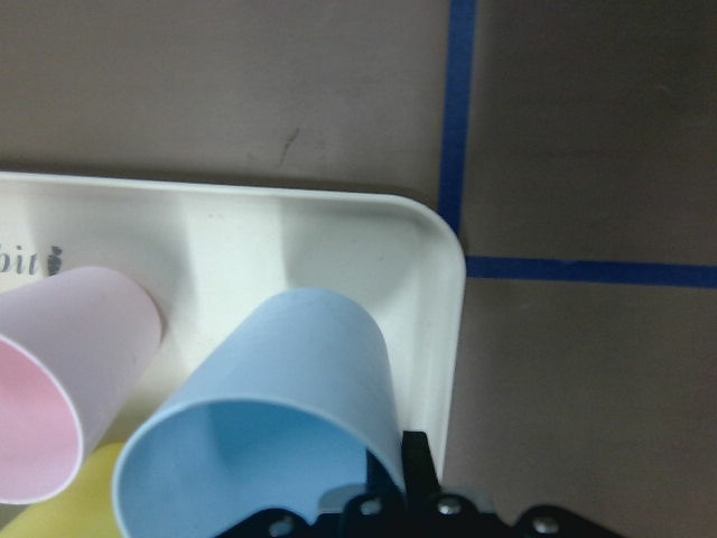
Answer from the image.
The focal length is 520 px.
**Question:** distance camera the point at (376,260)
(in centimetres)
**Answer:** around 23cm

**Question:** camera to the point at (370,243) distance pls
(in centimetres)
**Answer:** around 23cm

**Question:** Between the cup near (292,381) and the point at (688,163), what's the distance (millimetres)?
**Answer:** around 182mm

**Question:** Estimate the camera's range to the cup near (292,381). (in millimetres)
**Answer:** around 128mm

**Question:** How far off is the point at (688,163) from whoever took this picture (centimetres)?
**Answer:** around 21cm

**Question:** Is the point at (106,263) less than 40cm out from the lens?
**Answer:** yes

